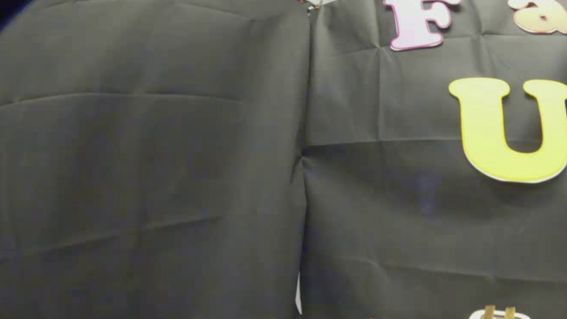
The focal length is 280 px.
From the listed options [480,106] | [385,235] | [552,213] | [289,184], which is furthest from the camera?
[289,184]

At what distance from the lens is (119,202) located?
1.629 feet

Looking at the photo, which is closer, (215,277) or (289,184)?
(215,277)

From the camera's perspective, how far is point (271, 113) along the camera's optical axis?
735 mm

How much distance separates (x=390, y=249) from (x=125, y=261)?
24.86 inches

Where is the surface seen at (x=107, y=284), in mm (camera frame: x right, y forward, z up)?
(-391, 435, -259)

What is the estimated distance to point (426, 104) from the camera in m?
0.602

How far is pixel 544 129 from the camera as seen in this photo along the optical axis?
388mm

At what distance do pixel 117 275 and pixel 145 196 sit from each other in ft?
0.655

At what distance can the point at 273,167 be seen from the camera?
71.2 centimetres

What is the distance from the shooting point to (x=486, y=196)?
471 mm

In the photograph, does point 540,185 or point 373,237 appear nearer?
point 540,185

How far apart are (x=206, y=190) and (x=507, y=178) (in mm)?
671

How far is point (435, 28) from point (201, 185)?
0.756 m

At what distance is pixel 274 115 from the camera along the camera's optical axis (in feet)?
2.425

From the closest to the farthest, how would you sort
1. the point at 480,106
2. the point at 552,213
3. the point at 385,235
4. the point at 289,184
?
the point at 552,213
the point at 480,106
the point at 385,235
the point at 289,184

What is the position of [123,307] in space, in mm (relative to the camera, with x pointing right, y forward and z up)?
(-371, 439, -325)

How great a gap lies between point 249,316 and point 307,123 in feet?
2.141

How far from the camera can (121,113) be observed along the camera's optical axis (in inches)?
20.68

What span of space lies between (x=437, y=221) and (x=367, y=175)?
223 millimetres

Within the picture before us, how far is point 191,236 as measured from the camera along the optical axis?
569mm

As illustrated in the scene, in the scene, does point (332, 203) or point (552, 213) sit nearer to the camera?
point (552, 213)

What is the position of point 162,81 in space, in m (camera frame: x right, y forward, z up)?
(-0.291, 0.587, 0.224)
